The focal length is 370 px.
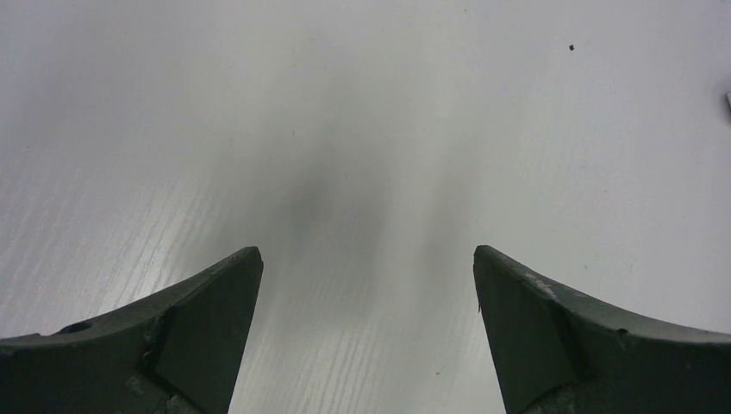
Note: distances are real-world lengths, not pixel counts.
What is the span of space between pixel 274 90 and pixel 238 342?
0.131m

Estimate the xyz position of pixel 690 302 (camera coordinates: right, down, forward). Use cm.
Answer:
(24.6, 7.3, 28.5)

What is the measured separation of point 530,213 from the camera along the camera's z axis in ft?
0.799

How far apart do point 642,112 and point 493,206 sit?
0.161 meters

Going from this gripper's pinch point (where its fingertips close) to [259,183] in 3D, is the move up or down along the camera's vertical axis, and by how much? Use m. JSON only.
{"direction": "up", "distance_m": 0.031}

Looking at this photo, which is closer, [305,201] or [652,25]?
[305,201]

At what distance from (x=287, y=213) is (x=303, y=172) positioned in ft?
0.078

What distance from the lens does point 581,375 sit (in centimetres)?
7.5

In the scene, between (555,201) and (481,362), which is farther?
(555,201)

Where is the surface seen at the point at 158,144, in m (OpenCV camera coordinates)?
(-0.102, -0.030, 0.177)

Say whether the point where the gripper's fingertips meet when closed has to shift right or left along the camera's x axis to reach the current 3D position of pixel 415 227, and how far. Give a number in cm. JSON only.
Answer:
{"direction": "right", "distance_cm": 2.7}

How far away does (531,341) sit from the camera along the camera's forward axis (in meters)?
0.098

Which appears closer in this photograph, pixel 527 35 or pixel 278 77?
pixel 278 77

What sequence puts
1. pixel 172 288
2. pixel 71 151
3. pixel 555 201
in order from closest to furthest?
pixel 172 288 < pixel 71 151 < pixel 555 201

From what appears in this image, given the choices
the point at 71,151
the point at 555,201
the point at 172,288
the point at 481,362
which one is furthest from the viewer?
the point at 555,201

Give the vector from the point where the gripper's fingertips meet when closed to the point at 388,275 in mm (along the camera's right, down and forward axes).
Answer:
(11, 19, 59)

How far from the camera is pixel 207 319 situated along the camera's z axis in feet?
0.321

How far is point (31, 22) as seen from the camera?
16.5cm

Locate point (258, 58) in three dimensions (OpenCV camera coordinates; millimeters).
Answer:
(-60, -79, 195)

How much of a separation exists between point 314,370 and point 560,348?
0.458 feet

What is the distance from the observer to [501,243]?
234mm

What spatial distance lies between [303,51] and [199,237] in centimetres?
11.3

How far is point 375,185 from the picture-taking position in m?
0.210

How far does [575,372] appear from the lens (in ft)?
0.254

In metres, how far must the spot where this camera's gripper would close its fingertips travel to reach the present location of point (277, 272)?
0.063

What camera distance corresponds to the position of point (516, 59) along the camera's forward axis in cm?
25.1

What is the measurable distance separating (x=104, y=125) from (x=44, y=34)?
0.047 m
